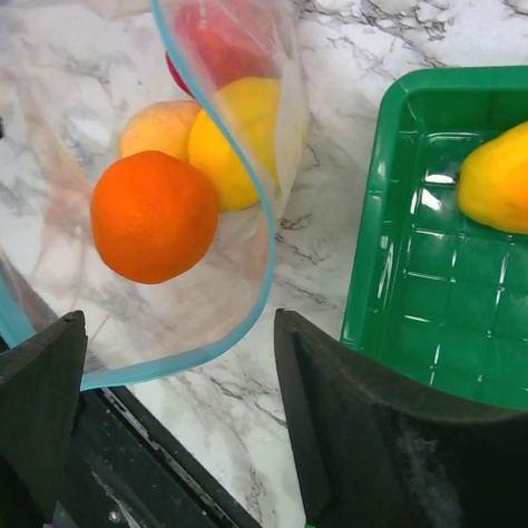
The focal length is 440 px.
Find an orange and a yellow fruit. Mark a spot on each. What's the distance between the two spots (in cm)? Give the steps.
Orange: at (155, 205), depth: about 22.4 cm
Yellow fruit: at (504, 189), depth: about 20.5 cm
Gap across the image: about 16.7 cm
Depth gap = 22.4 - 20.5 = 1.9 cm
Straight-line distance = sqrt(gap across the image^2 + depth gap^2) = sqrt(16.7^2 + 1.9^2) = 16.8 cm
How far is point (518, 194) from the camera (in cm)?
20.1
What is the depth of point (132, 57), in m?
0.392
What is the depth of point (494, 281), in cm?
25.0
